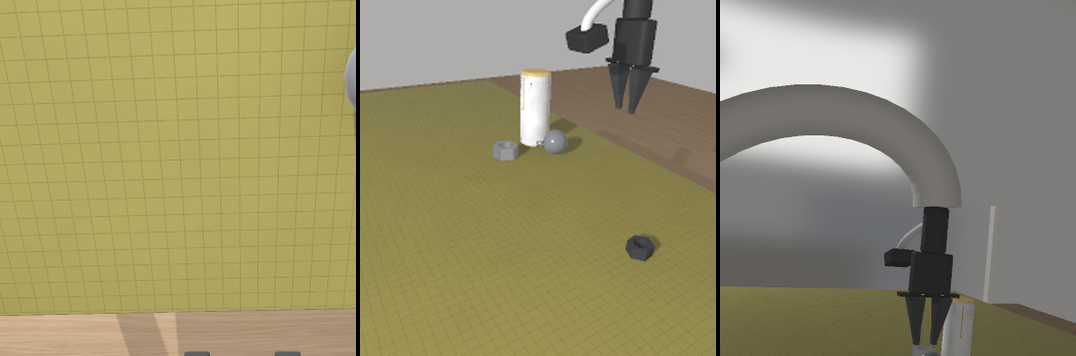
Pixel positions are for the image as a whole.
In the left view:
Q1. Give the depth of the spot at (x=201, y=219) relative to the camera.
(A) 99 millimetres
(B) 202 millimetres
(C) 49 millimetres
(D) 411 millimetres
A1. B

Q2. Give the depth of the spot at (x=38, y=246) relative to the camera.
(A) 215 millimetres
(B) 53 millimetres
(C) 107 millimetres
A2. A

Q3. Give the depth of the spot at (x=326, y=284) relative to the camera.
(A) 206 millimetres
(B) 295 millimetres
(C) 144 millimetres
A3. A

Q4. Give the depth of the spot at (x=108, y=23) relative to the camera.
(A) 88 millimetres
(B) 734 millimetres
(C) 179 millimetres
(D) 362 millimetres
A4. C

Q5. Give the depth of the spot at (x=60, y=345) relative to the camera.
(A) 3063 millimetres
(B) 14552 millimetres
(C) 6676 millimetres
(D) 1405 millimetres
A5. D

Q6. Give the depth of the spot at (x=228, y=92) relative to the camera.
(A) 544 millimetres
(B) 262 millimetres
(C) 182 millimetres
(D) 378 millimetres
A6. C

